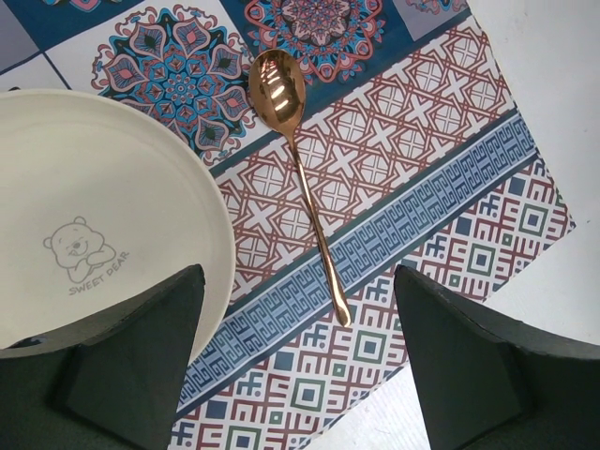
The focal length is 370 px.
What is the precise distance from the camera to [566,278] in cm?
34.6

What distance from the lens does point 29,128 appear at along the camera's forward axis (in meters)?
0.23

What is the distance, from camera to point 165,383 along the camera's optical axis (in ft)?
0.35

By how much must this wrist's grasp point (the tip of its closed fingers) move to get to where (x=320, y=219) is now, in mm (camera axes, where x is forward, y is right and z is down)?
(137, 16, -26)

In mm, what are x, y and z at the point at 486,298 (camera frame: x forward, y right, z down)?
(328, 165, 61)

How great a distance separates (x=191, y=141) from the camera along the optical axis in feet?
0.85

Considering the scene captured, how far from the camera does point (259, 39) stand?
0.864 ft

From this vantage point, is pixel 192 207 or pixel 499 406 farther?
pixel 192 207

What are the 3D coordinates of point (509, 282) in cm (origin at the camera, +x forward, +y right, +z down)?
(33.2, 18.9, 4.7)

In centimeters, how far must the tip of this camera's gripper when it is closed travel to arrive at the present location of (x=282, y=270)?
13.6

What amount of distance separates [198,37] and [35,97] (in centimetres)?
10.9

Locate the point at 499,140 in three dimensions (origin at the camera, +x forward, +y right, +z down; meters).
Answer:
(0.315, 0.170, -0.078)

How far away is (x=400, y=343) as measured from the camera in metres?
0.31

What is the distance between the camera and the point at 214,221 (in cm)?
25.2

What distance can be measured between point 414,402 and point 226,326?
179 millimetres

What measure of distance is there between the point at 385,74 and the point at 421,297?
8.83 inches

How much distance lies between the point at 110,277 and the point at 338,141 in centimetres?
19.2

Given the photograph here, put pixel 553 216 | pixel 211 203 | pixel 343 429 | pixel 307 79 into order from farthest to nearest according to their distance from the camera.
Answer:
pixel 553 216
pixel 343 429
pixel 307 79
pixel 211 203

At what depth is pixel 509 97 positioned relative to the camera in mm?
311

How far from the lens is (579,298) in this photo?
1.154ft

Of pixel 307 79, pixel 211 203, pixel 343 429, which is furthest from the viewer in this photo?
pixel 343 429

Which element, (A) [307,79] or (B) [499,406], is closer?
(B) [499,406]

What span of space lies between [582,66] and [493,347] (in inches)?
14.63

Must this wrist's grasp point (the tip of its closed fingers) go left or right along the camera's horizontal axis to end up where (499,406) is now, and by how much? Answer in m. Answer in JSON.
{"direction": "right", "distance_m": 0.040}

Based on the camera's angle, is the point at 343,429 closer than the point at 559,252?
Yes

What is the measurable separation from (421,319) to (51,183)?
24.2 centimetres

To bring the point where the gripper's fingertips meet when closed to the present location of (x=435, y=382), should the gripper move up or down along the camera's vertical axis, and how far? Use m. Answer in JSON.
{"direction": "down", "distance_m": 0.026}
